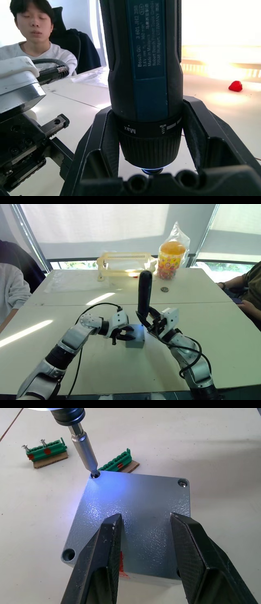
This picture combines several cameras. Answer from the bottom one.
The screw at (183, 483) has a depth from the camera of 0.121 meters.
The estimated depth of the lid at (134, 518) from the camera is 0.105 meters.
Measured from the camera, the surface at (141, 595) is 0.118 meters away.
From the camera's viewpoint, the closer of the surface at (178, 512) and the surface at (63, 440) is the surface at (178, 512).
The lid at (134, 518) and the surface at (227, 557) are 0.057 meters apart.
